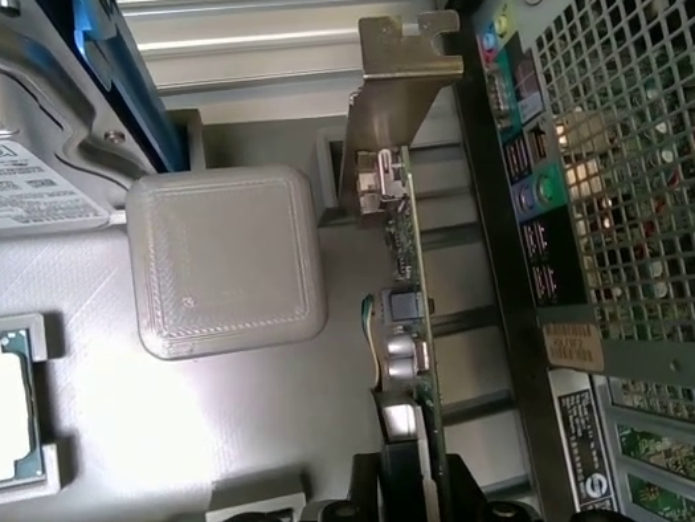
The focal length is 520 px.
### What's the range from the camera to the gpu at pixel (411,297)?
12.3cm

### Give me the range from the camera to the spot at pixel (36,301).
20.5cm

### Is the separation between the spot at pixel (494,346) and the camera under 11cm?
nope

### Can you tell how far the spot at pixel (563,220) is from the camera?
19.7cm

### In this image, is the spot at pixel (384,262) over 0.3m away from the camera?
nope

